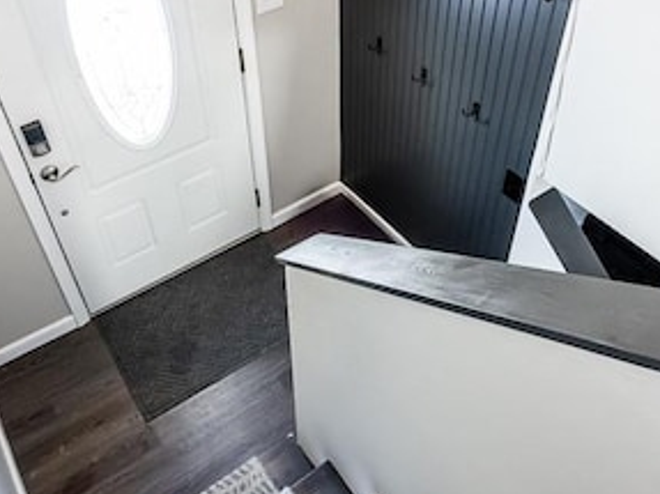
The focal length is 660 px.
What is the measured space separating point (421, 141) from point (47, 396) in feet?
6.08

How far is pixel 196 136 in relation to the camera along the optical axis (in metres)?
2.71

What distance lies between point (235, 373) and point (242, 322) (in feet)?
0.84

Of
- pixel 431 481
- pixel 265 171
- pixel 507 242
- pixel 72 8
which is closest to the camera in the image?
pixel 431 481

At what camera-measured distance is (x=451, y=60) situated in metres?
2.35

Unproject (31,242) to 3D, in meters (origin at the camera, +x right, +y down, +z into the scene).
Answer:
(-1.17, -0.02, 2.51)

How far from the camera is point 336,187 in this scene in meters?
3.51

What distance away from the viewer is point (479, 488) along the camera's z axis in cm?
139

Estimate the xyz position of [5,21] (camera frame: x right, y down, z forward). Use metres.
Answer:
(-1.03, -0.71, 1.95)

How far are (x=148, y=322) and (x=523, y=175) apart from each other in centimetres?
171

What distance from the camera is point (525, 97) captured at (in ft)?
7.05

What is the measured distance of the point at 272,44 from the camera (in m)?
2.66

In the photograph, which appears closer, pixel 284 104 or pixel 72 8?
pixel 72 8

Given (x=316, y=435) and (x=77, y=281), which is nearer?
(x=316, y=435)

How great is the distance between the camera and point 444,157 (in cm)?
265

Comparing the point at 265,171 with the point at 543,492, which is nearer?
the point at 543,492

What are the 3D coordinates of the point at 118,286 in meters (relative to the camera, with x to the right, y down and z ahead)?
(-0.95, 0.17, 2.93)

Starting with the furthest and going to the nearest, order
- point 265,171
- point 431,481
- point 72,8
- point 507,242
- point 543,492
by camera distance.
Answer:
point 265,171, point 507,242, point 72,8, point 431,481, point 543,492

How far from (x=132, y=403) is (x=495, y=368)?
6.37 ft

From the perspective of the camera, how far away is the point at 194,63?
248cm

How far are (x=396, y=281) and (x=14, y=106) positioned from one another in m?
1.57

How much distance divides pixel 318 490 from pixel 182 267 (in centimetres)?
132

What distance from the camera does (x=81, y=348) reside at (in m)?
2.85
